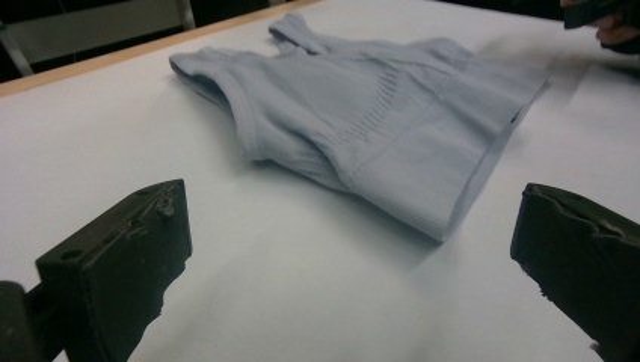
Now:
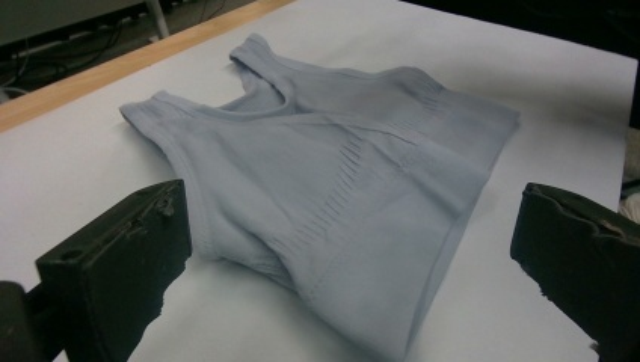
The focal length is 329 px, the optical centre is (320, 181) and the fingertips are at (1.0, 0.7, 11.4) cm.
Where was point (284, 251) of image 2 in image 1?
[326, 142]
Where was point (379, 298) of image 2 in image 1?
[419, 187]
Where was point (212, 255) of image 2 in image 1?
[256, 153]
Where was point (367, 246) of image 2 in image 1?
[405, 151]
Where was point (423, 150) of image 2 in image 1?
[458, 79]
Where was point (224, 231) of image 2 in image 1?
[267, 130]
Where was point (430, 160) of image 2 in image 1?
[465, 88]
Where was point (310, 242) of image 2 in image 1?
[350, 141]
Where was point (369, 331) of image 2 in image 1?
[411, 204]
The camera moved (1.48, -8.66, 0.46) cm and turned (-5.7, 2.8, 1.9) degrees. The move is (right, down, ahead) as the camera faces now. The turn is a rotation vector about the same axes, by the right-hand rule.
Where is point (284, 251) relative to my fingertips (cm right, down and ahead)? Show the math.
Same point in image 1: (326, 142)
Lens distortion: small
Corrected for the turn = (326, 142) rotated by (5.7, -2.8, -1.9) degrees = (308, 108)
Parallax in y = 108 - 251 = -143 px
Pixels from centre = 108 - 181 = -73 px
Depth = (focal length × move down - pixels from centre × move ahead) / parallax = (329 × (-8.66) - (-73) × 0.46) / (-143) = (-2849.14 - (-33.58)) / (-143) = -2815.56 / (-143) = 19.7 cm
Right of the camera = (x - centre x) × depth / focal length = (284 - 320) × 19.7 / 329 = -2.2 cm
Down from the camera = (y - centre y) × depth / focal length = (251 - 181) × 19.7 / 329 = 4.2 cm
Offset = (right, down, depth) - fingertips = (-2.2, 4.2, 19.7) - (1.0, 0.7, 11.4) = (-3.2, 3.5, 8.3) cm
Between the fingers? no
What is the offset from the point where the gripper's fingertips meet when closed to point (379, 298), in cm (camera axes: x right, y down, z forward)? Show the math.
Same point in image 1: (419, 187)
Lens distortion: small
Corrected for the turn = (419, 187) rotated by (5.7, -2.8, -1.9) degrees = (402, 151)
Parallax in y = 151 - 298 = -147 px
Pixels from centre = 151 - 181 = -30 px
Depth = (focal length × move down - pixels from centre × move ahead) / parallax = (329 × (-8.66) - (-30) × 0.46) / (-147) = (-2849.14 - (-13.8)) / (-147) = -2835.34 / (-147) = 19.3 cm
Right of the camera = (x - centre x) × depth / focal length = (379 - 320) × 19.3 / 329 = 3.5 cm
Down from the camera = (y - centre y) × depth / focal length = (298 - 181) × 19.3 / 329 = 6.9 cm
Offset = (right, down, depth) - fingertips = (3.5, 6.9, 19.3) - (1.0, 0.7, 11.4) = (2.5, 6.2, 7.9) cm
Between the fingers? no
